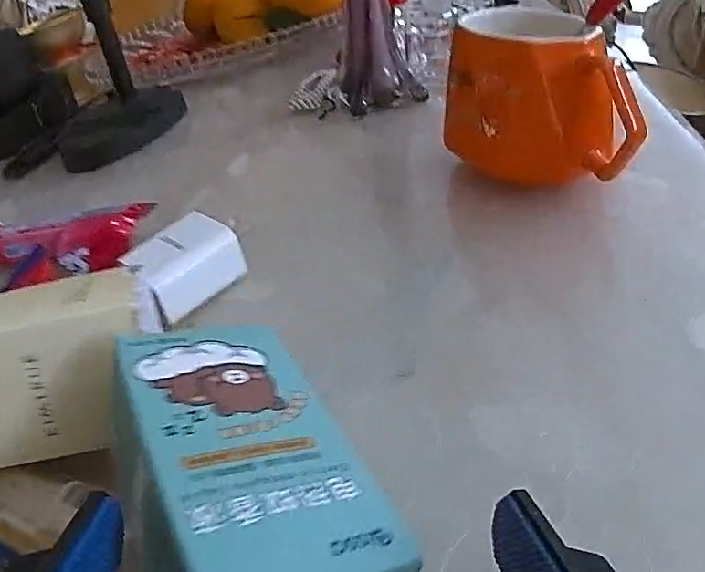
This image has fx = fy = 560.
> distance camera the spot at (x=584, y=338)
19.8 centimetres
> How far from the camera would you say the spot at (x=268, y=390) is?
13.2 centimetres
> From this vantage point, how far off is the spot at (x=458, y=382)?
19.0 centimetres
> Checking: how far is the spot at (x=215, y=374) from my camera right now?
13.3 centimetres
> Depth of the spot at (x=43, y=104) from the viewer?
45.6 centimetres
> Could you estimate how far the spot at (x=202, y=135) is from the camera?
39.5 centimetres
